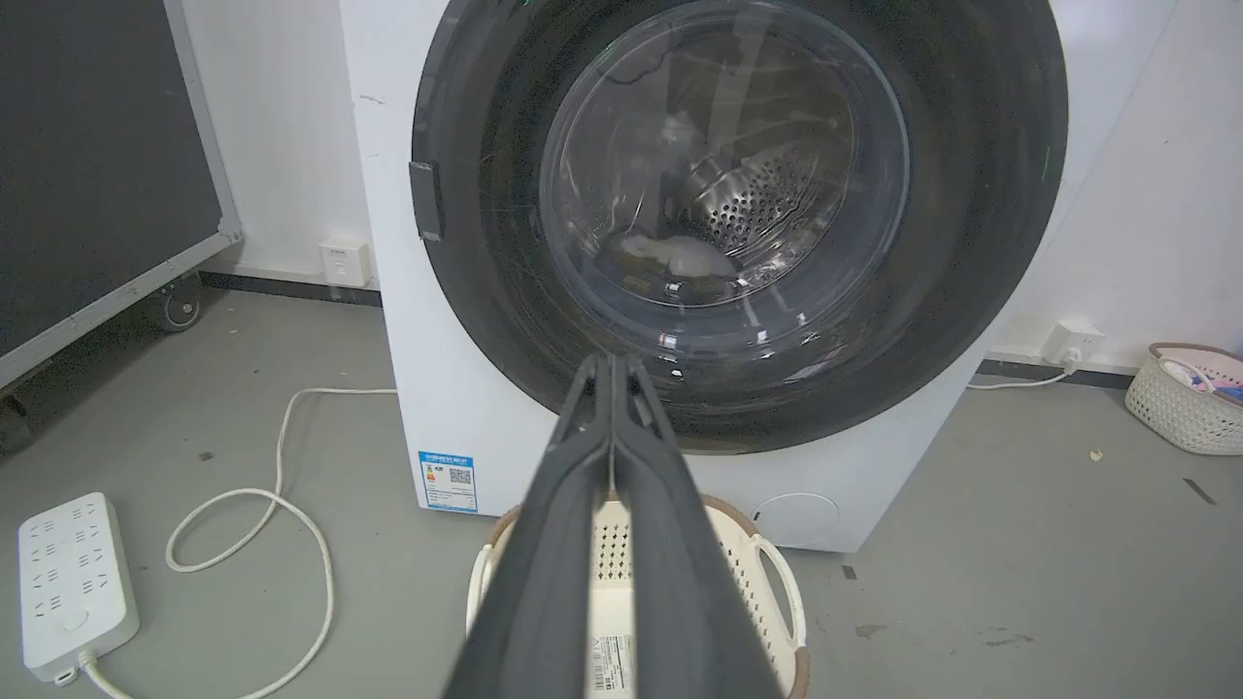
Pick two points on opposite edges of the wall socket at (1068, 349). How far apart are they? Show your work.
True size: about 11.1 cm
Edge pixels: (1059, 365), (1085, 322)
Apparent size = sqrt((1085 - 1059)^2 + (365 - 322)^2) = 50 px
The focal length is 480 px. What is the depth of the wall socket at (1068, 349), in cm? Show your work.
Depth = focal length * true size / apparent size = 480 * 11.1 / 50 = 106.6 cm
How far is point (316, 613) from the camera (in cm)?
55.2
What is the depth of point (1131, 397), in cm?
106.5
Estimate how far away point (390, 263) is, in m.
0.451
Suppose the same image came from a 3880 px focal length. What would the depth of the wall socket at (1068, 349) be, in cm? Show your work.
Depth = focal length * true size / apparent size = 3880 * 11.1 / 50 = 861.4 cm
